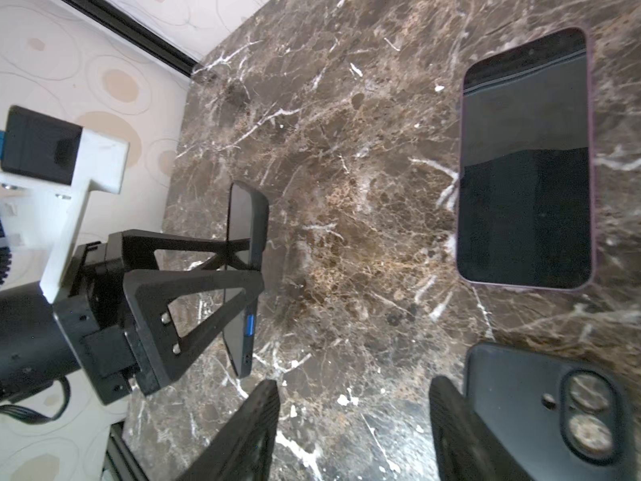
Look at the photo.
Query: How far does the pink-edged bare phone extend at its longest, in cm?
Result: 14.5 cm.
